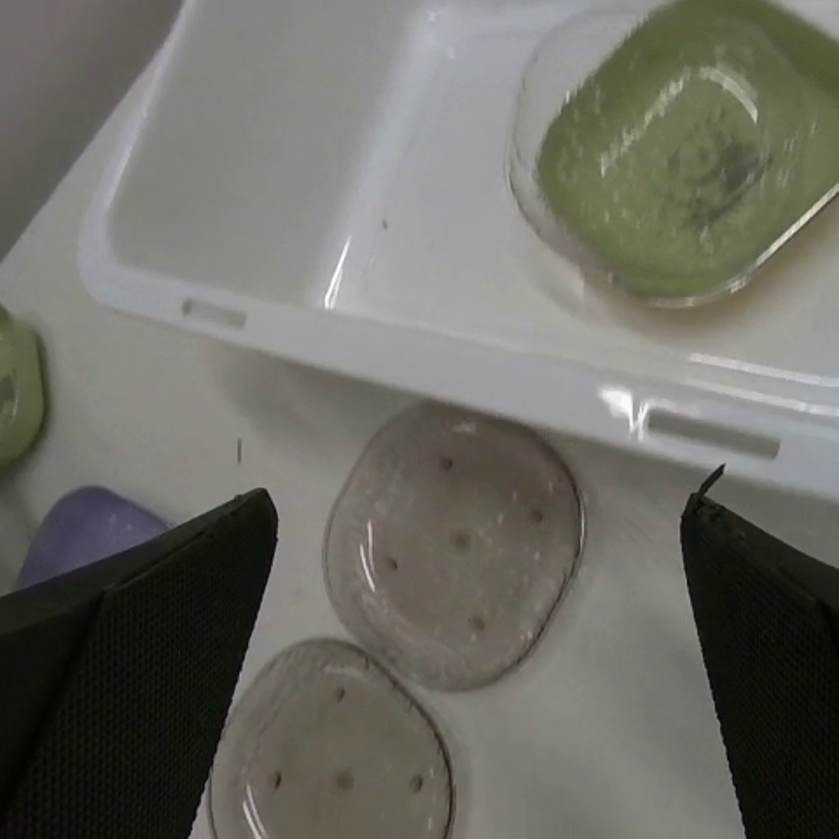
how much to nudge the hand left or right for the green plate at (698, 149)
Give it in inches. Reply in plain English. The left/right displacement of the green plate at (698, 149) relative to the tool tip is 4.2in to the right.
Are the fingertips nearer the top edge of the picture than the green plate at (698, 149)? No.
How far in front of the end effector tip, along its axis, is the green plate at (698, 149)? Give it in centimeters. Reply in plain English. Along where the gripper points, the separation between its tips and the green plate at (698, 149) is 26.5cm.
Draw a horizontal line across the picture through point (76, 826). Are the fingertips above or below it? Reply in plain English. In the picture, the fingertips are above point (76, 826).
